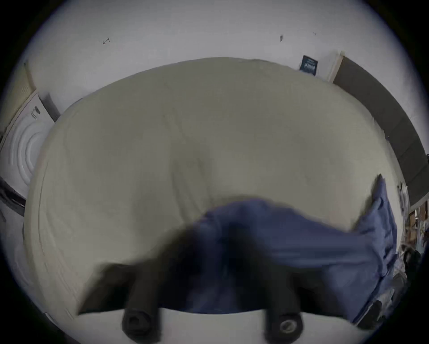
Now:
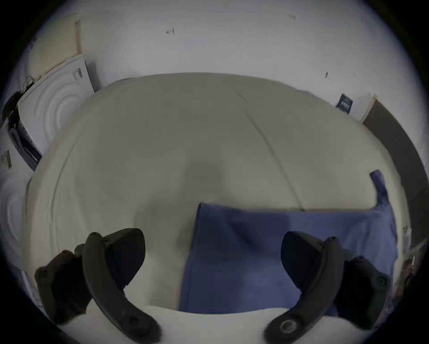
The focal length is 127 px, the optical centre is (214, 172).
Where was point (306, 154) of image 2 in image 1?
[234, 127]
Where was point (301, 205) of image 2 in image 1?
[214, 194]
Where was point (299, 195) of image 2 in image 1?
[214, 181]
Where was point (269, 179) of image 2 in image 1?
[172, 170]
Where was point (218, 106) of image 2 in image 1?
[142, 105]
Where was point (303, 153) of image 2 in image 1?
[229, 126]
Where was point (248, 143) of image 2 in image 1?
[158, 135]
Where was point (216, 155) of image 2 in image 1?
[125, 159]
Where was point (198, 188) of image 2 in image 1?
[110, 195]
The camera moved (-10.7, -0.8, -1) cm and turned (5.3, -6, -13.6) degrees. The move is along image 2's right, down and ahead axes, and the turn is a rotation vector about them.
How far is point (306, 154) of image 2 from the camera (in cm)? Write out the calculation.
Same point in image 1: (234, 127)
Lens distortion: too large to triangulate
Depth ~ 19.2 cm
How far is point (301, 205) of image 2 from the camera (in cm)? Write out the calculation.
Same point in image 1: (214, 194)
Lens distortion: too large to triangulate
Depth ~ 13.8 cm
